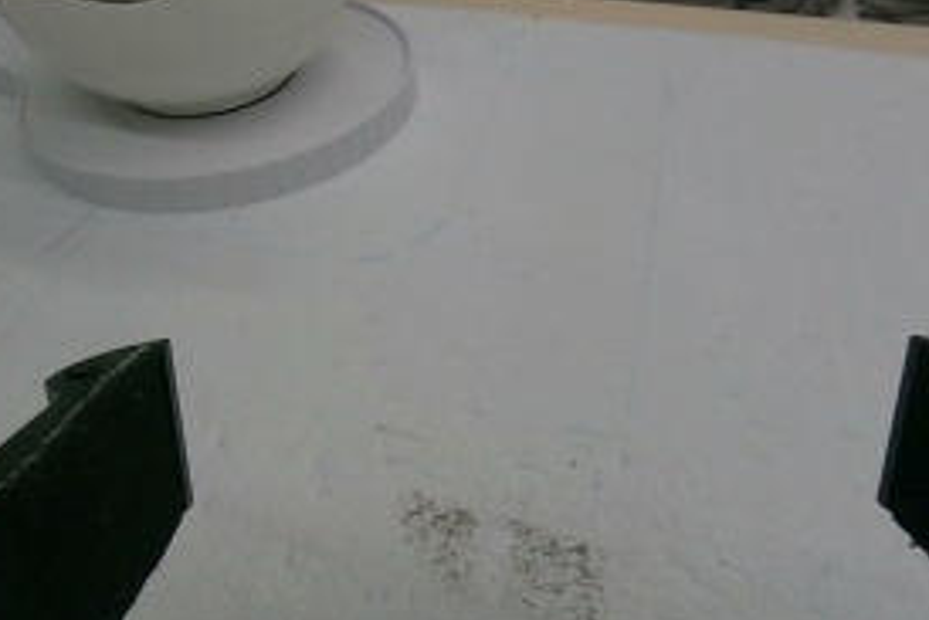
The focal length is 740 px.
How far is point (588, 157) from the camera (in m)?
0.292
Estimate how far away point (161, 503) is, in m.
0.086
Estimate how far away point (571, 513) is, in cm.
18.4
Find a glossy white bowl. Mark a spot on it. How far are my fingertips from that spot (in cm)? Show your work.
Where the fingertips would meet: pixel (511, 381), depth ≈ 11.2 cm
Glossy white bowl: pixel (178, 22), depth ≈ 24.1 cm
Ahead = object depth − fingertip depth = 24.1 − 11.2 = 12.9 cm
Right of the fingertips ≈ -9.9 cm
Down from the fingertips ≈ -11.1 cm
Total distance = √(ahead² + right² + down²) = √(12.9² + (-9.9)² + (-11.1)²) = 19.7 cm
